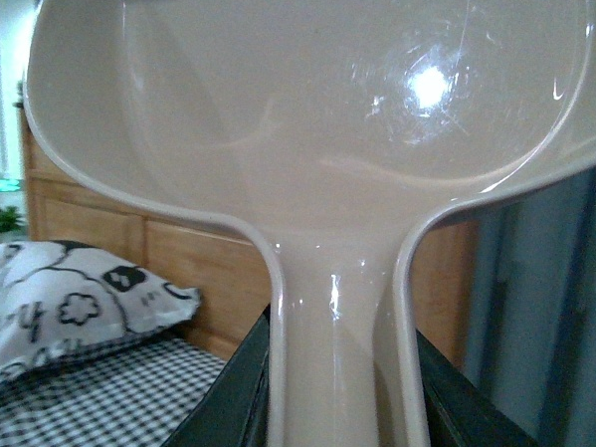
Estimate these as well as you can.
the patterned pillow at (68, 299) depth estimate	0.69 m
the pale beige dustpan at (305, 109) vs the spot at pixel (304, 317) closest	The spot at pixel (304, 317)
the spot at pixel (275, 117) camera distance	0.17 m
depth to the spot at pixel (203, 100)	0.18 m
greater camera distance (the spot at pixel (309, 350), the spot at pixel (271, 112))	The spot at pixel (271, 112)
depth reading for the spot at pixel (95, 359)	0.79 m
